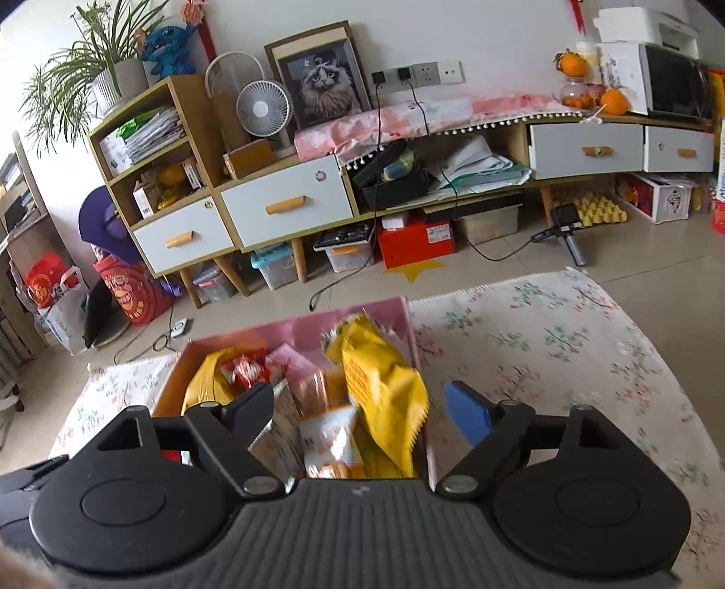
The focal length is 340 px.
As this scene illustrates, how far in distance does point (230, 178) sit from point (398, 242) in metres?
0.572

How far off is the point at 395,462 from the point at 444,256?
0.915 m

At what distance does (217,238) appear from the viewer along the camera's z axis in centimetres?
101.3

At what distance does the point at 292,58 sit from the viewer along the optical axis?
0.883 metres

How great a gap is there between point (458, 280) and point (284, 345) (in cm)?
69.4

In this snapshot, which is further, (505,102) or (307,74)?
(307,74)

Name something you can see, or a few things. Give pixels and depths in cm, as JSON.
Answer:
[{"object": "yellow bag", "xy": [385, 390], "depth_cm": 19.6}]

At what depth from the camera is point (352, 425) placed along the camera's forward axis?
21.4 centimetres

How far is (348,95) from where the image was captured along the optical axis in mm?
975

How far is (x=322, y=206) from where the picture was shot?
95.5cm

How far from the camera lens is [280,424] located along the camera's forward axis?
0.222m

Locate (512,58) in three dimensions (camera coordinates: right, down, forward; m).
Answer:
(0.541, -0.888, 0.864)

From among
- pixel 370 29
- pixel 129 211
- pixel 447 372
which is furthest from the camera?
pixel 129 211

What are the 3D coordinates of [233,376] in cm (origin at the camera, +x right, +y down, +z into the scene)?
(-11.5, 6.2, 28.8)

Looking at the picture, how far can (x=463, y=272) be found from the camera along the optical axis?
963mm

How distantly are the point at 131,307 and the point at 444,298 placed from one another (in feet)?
4.469

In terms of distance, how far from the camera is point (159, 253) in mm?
1035

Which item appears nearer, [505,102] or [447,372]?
[447,372]
